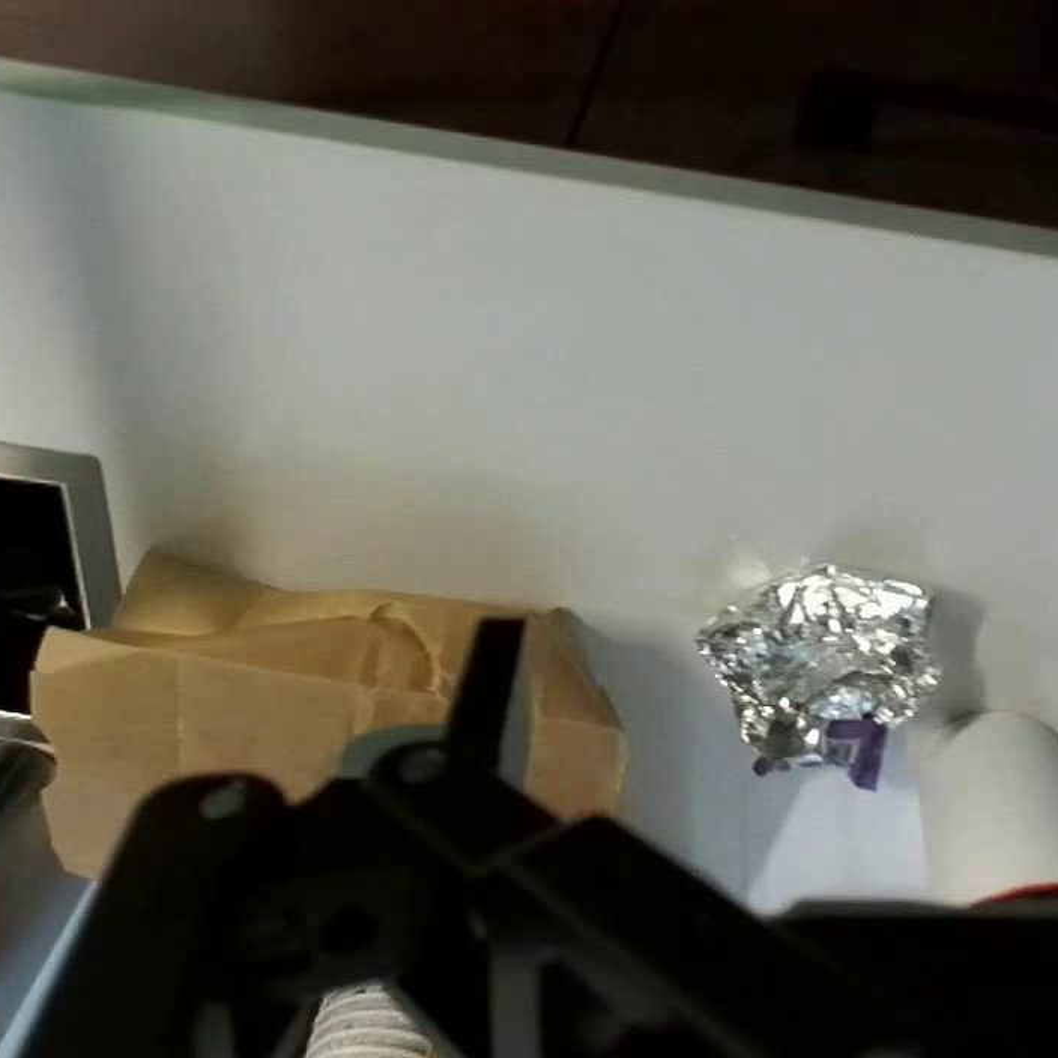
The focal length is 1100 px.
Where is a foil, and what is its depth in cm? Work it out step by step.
Pixel: (818, 655)
Opposite edges: (703, 655), (933, 688)
Apparent size = √((933 − 703)² + (688 − 655)²) = 232 px
Real size ≈ 10.3 cm
Distance = focal length × real size ÷ apparent size = 1100 × 10.3 ÷ 232 = 48.8 cm
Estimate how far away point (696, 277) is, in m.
0.42
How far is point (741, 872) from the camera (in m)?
0.61
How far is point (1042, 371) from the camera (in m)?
0.43
